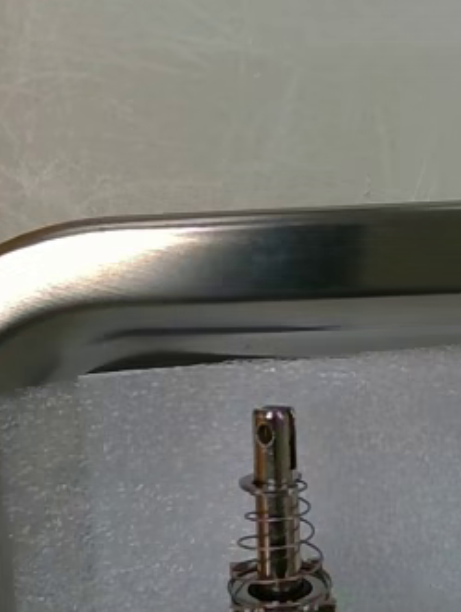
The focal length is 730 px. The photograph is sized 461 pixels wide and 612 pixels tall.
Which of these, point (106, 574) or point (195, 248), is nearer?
point (195, 248)

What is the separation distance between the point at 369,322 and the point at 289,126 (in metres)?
0.038

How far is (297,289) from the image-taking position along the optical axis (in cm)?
9.6

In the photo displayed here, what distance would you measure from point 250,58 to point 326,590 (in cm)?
8.6

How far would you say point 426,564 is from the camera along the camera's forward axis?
0.122 metres

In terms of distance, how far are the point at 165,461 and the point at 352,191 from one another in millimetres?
56

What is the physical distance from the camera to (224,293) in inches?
3.81

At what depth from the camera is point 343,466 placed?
122 mm

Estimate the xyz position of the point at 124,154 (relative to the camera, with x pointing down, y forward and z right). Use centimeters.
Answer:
(-2.6, 12.7, -1.8)

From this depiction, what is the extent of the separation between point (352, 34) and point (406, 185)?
28mm

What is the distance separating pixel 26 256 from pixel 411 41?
0.074 meters

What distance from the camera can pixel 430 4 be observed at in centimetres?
12.3

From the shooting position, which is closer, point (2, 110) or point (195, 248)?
point (195, 248)

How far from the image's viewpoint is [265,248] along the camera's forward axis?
96mm

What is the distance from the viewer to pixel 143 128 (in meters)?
0.127

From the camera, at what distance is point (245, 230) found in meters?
0.096

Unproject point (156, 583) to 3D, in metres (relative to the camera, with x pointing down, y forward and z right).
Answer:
(0.047, 0.123, -0.012)

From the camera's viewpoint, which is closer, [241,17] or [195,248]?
[195,248]

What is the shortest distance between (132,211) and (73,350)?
2.8 centimetres

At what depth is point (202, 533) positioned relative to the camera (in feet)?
0.404

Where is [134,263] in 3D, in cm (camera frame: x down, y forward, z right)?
(-0.6, 9.7, -1.2)
